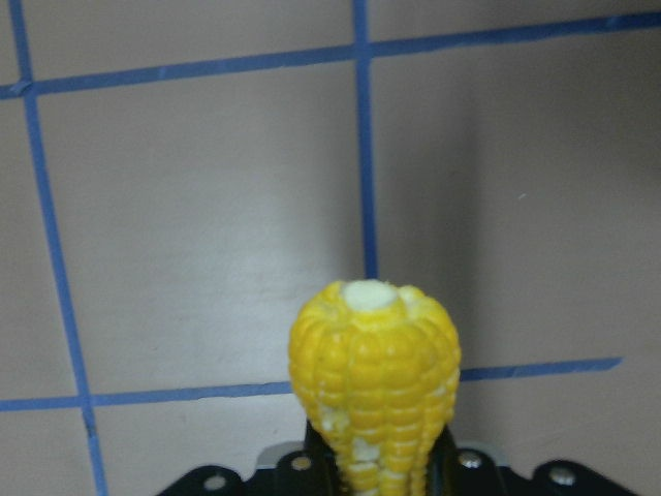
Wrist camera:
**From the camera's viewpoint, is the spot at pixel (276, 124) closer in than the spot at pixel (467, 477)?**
no

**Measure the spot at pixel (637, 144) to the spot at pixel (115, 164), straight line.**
My estimate is 36.0 centimetres.

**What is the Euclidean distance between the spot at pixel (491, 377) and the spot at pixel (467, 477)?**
That's roughly 27.1 centimetres.

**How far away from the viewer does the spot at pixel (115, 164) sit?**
34.0 centimetres from the camera.

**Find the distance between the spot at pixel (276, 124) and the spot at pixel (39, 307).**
My estimate is 22.9 centimetres.

